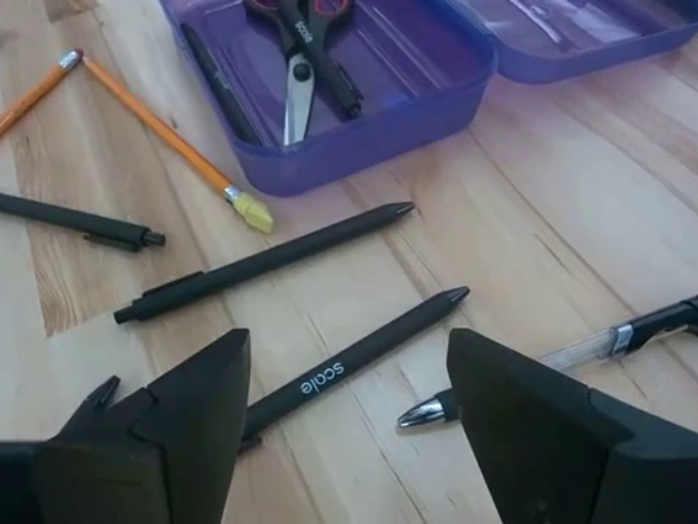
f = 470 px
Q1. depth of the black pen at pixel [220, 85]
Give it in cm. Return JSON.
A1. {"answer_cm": 27.1}

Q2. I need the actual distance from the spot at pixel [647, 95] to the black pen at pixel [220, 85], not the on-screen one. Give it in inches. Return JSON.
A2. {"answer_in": 9.4}

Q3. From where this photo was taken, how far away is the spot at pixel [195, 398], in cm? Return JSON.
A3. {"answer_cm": 6.8}

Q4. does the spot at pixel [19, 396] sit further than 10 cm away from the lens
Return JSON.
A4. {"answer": true}

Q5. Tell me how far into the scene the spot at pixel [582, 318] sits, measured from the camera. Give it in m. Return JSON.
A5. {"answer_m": 0.202}

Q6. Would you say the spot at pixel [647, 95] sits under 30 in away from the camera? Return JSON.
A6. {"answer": true}

